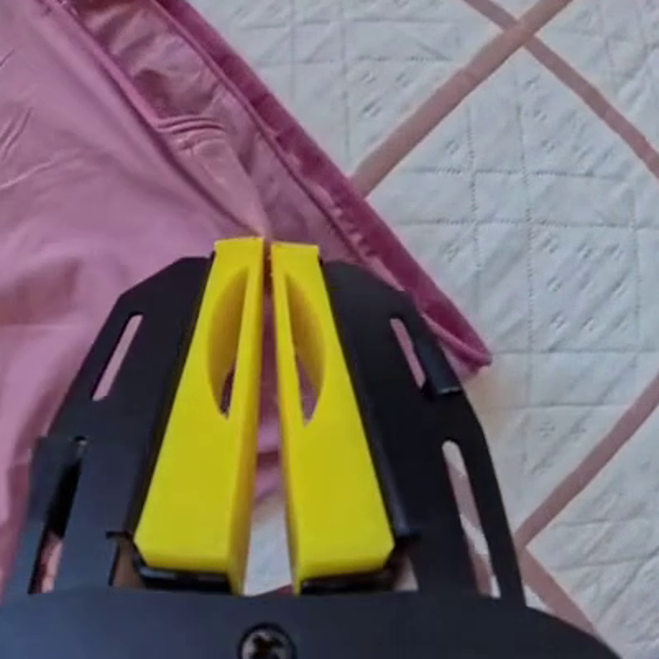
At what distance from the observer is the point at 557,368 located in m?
0.202

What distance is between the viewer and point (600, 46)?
19.6 cm

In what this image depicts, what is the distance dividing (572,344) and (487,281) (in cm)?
5.1

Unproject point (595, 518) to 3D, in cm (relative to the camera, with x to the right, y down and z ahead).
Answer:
(13.5, 9.5, 20.1)

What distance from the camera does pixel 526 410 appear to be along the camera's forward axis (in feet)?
0.666

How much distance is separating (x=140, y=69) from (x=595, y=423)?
0.291 meters

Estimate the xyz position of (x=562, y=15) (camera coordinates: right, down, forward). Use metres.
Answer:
(0.130, -0.165, 0.196)

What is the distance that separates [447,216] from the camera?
203mm

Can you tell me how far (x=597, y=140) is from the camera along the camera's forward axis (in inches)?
7.78

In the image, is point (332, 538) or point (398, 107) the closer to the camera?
point (332, 538)

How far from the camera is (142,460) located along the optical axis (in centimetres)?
6.9

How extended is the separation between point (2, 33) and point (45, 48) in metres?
0.048

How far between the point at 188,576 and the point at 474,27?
0.253 m

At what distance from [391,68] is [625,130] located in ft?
0.408

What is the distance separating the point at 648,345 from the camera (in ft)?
0.651

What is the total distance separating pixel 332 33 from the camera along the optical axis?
7.94 inches

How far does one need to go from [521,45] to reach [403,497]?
0.230 meters

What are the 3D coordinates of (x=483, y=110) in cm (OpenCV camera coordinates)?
(7.6, -10.3, 20.0)

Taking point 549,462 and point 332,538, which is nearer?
point 332,538

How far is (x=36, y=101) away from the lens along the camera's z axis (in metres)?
0.213
